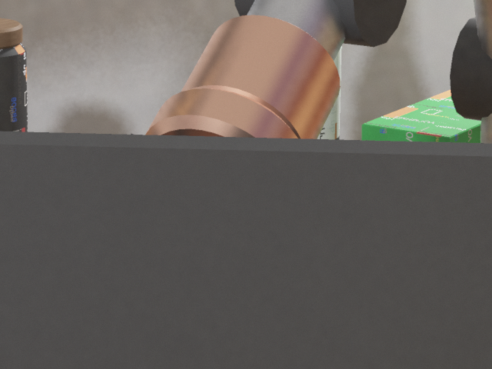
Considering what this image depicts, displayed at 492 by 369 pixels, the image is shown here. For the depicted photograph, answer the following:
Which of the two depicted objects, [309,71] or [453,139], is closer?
[309,71]

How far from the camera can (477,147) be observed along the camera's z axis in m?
0.741

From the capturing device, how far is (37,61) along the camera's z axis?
179.8 centimetres

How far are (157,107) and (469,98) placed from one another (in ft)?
1.854

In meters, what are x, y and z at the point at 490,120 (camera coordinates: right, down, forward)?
(0.159, -0.042, 1.288)

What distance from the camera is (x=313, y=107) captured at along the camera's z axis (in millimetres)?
1001

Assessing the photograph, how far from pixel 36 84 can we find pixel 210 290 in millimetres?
1078

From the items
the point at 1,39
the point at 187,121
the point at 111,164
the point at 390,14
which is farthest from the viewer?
the point at 1,39

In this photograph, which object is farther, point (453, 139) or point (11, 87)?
point (11, 87)

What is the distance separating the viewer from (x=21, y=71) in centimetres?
150.6

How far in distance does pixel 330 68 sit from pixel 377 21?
0.064m

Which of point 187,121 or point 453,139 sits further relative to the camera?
point 453,139

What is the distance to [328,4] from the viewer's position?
1043 mm

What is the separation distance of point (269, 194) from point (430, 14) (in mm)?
1051

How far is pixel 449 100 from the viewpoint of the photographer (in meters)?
1.506

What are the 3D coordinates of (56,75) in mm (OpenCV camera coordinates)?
(-172, -99, 1800)

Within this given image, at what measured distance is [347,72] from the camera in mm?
1783

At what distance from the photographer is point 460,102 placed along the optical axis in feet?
4.236

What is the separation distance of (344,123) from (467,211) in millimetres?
1064

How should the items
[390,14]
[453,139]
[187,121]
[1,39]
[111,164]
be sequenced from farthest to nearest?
1. [1,39]
2. [453,139]
3. [390,14]
4. [187,121]
5. [111,164]

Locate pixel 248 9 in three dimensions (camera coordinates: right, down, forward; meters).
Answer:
(0.001, -0.095, 1.078)

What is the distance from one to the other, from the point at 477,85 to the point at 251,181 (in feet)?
1.851

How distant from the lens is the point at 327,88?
1.013m
